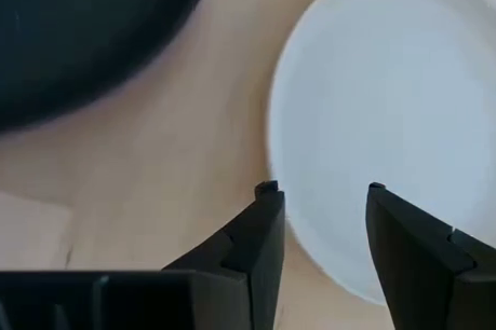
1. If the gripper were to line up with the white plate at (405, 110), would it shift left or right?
Right.
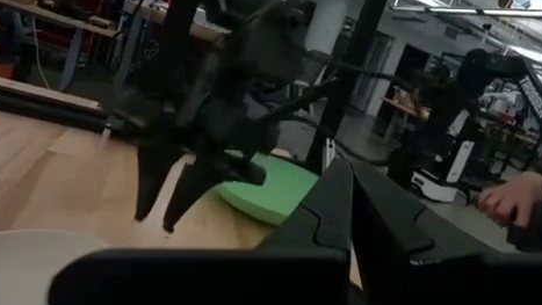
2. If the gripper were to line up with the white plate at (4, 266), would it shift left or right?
Left.
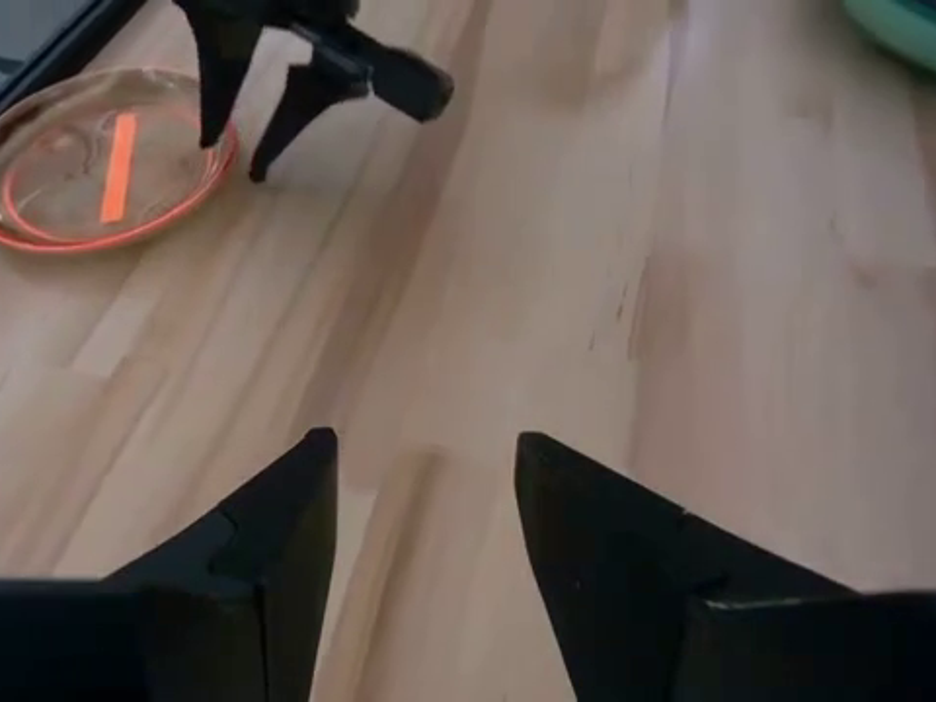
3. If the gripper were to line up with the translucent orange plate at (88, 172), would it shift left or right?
Left.
